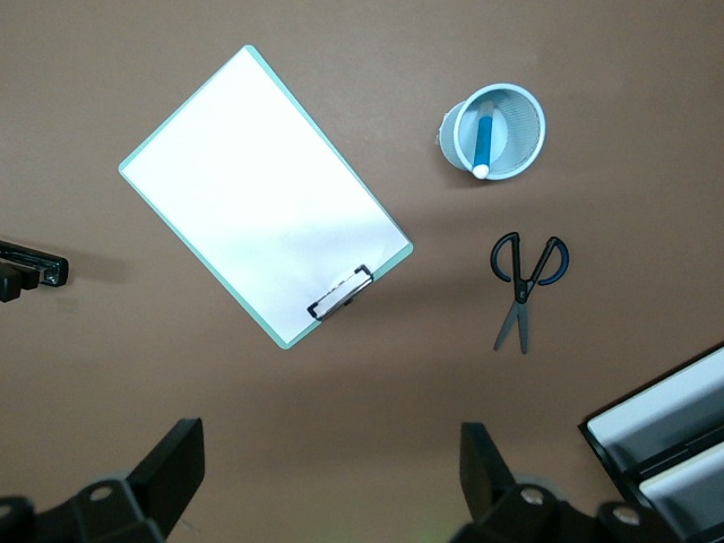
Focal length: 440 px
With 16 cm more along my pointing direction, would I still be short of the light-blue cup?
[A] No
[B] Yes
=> [B]
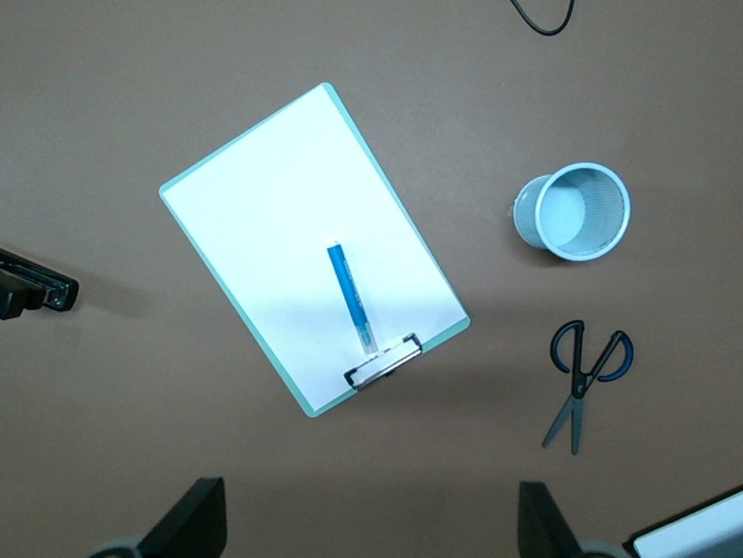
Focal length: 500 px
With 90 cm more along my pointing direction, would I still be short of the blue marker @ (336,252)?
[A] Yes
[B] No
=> [B]
